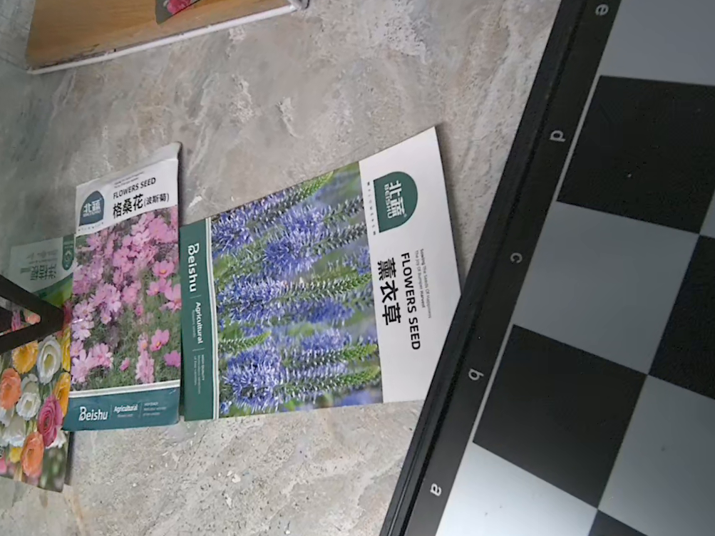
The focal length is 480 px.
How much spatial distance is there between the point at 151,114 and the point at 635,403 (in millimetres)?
327

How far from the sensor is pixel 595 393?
0.147 m

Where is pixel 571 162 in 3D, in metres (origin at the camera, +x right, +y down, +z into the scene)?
(0.070, -0.032, 0.162)

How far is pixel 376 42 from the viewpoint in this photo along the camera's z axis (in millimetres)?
253

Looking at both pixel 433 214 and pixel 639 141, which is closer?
pixel 639 141

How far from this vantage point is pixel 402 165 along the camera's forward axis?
22.9 centimetres

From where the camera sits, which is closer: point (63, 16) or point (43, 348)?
point (43, 348)

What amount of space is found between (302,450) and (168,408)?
0.097 metres

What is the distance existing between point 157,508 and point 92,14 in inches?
13.40

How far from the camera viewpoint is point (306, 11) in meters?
0.280

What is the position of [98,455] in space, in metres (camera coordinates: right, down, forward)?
(-0.171, 0.116, 0.305)

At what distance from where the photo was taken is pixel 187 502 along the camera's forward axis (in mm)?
263

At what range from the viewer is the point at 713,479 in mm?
131

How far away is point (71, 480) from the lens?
0.314 metres

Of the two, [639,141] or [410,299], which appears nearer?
[639,141]

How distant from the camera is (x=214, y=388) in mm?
267

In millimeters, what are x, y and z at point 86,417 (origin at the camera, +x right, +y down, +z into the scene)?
(-186, 96, 318)

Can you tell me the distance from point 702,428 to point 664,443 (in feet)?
0.033

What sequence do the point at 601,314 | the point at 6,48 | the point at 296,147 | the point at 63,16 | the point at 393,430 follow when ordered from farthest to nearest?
the point at 6,48 > the point at 63,16 > the point at 296,147 > the point at 393,430 > the point at 601,314

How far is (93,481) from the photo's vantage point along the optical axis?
0.302 m

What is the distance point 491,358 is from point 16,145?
46.6 cm

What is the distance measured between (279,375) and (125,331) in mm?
131

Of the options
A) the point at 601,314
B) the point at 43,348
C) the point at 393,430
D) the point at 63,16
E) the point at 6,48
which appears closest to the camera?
the point at 601,314
